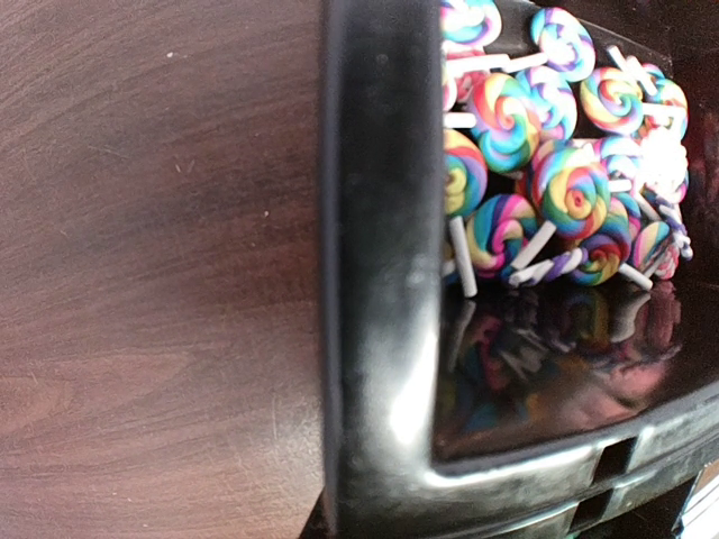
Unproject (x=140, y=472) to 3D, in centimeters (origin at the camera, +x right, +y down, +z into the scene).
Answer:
(-12.1, 10.2, 15.8)

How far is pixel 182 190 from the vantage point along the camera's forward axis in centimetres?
14.6

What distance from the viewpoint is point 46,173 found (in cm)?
13.3

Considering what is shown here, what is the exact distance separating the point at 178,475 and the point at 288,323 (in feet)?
0.34

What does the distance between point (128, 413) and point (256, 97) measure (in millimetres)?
162

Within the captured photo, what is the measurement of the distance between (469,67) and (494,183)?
0.03 meters

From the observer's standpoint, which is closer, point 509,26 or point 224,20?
point 509,26

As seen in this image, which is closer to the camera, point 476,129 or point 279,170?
point 476,129

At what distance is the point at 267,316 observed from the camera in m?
0.16

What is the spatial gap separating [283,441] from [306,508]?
1.74 inches

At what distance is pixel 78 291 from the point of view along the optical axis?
5.64 inches

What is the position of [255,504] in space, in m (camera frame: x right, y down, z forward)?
(-0.060, 0.118, 0.169)

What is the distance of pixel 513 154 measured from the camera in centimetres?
9.3

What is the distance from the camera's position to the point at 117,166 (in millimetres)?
139

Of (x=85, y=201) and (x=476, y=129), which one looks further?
(x=85, y=201)

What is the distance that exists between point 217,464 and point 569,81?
22.0cm

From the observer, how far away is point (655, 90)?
0.10 m

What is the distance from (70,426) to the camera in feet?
0.49

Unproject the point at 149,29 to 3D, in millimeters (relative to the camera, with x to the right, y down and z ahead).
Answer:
(-104, -119, 131)

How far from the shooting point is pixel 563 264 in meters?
0.10

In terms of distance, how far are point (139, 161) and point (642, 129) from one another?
7.92 inches
